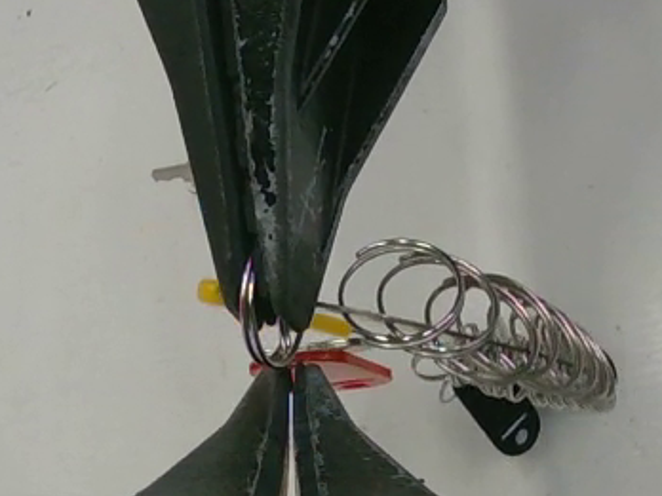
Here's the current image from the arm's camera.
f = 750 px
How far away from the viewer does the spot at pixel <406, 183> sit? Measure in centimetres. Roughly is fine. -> 36 centimetres.
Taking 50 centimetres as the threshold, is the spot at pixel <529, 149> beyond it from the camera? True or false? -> False.
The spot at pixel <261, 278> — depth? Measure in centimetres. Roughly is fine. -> 12 centimetres.
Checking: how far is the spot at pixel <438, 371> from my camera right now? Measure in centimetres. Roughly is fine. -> 34 centimetres.
